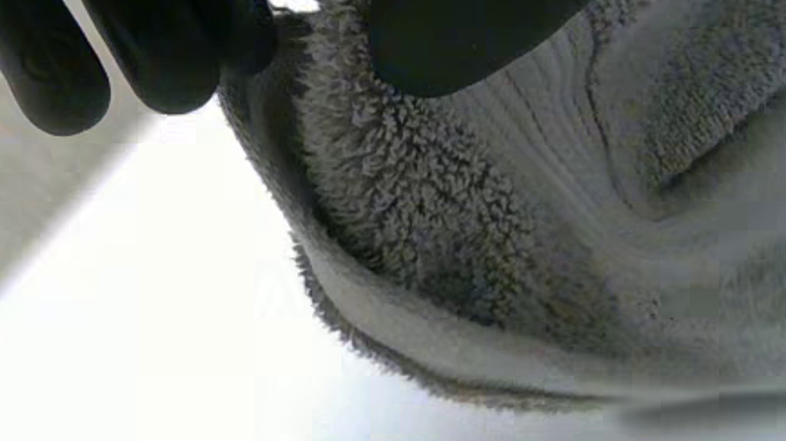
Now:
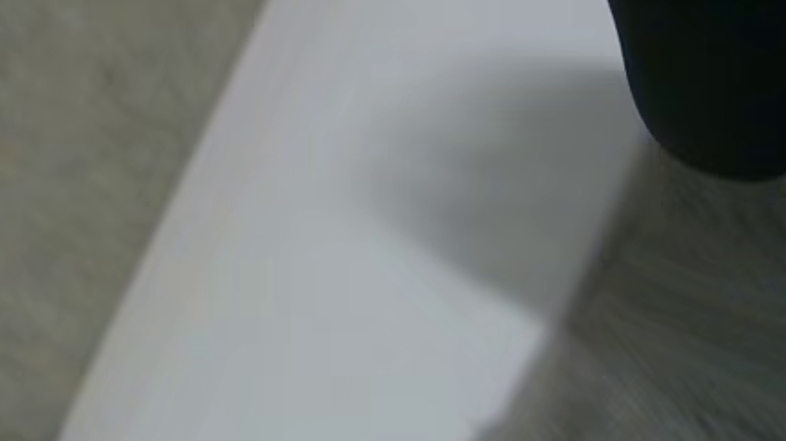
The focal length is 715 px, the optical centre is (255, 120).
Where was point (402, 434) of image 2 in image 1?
[282, 335]
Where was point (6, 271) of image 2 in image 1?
out of view
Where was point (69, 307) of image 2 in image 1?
out of view
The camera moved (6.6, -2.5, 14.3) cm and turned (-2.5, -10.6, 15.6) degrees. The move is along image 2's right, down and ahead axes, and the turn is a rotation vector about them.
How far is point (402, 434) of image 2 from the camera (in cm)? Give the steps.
Same point in image 1: (282, 335)
Lens distortion: small
Corrected for the turn = (282, 335) rotated by (2.5, 10.6, -15.6) degrees = (469, 274)
Parallax in y = 274 - 434 = -160 px
Pixels from centre = 274 - 120 = 154 px
Depth = (focal length * move down - pixels from centre * move ahead) / parallax = (715 * (-2.5) - 154 * 14.3) / (-160) = (-1787.5 - 2202.2) / (-160) = -3989.7 / (-160) = 24.9 cm
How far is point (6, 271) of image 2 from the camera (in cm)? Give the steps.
Same point in image 1: out of view, so can't triangulate
Depth by eye: about 61.9 cm
